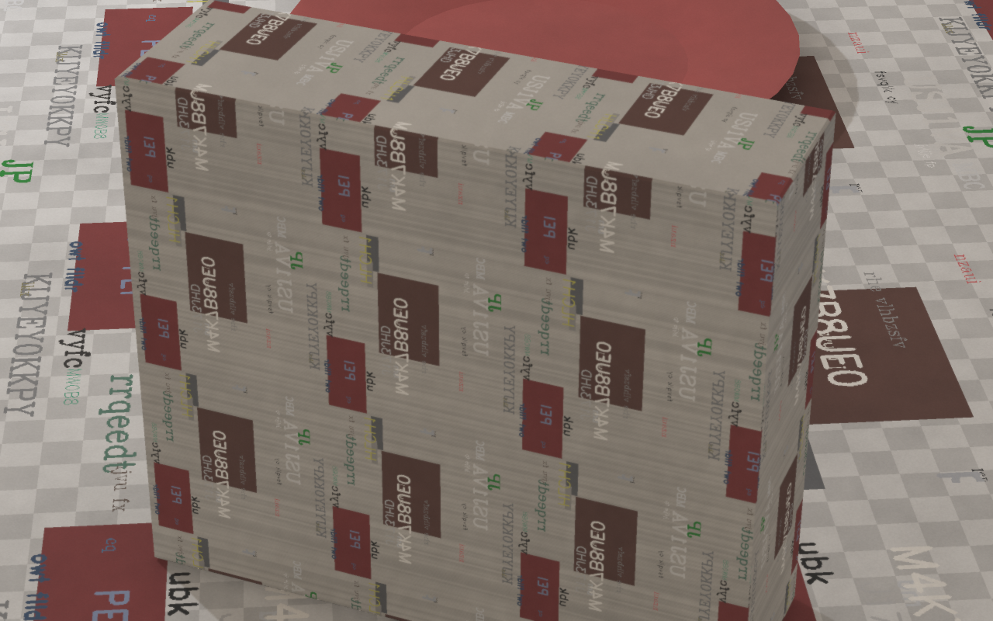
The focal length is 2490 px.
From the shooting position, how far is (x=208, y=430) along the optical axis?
801mm

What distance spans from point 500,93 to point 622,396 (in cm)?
9.6

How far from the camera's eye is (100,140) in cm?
109.6

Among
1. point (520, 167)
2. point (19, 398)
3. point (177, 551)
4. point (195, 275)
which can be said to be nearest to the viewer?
point (520, 167)

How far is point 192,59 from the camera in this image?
0.755m

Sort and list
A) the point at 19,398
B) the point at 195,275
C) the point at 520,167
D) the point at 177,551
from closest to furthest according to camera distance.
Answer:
the point at 520,167
the point at 195,275
the point at 177,551
the point at 19,398

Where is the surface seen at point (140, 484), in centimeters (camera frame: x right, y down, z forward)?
(-12.5, 6.1, 87.5)

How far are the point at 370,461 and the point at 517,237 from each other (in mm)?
104

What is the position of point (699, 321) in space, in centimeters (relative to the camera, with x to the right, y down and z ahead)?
(5.8, 0.3, 70.9)

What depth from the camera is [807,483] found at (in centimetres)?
87.8

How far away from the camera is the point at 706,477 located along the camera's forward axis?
735mm

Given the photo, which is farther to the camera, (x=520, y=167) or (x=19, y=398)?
(x=19, y=398)

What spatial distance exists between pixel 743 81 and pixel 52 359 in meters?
0.352

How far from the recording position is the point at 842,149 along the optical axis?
1.093 m

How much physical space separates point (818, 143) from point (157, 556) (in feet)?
0.899

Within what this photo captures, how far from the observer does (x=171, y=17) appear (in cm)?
120.6

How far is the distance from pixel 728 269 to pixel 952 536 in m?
0.201

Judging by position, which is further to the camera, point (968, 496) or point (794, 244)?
point (968, 496)

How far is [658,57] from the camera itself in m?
1.162

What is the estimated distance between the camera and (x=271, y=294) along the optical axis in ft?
2.503

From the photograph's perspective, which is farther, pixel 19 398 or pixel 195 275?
pixel 19 398

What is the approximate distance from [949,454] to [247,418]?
26.3 centimetres

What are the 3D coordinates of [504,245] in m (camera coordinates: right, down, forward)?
(0.002, -0.019, 0.721)
